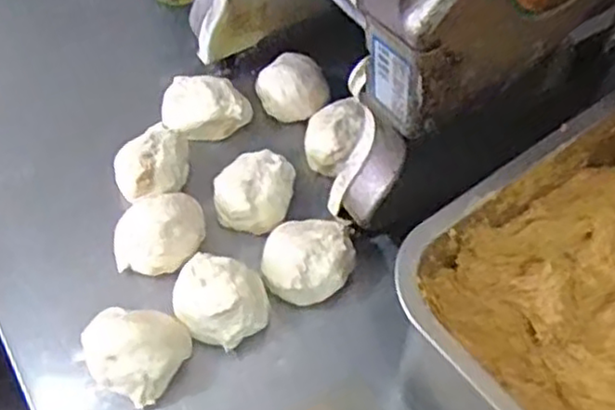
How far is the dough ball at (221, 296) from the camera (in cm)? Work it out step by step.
Endpoints: (226, 256), (226, 352)
True size ≈ 7.3 cm
Apparent size = 352 - 256 = 96 px
Focal length ≈ 720 px
Depth = focal length · true size / apparent size = 720 · 7.3 / 96 = 54.8 cm
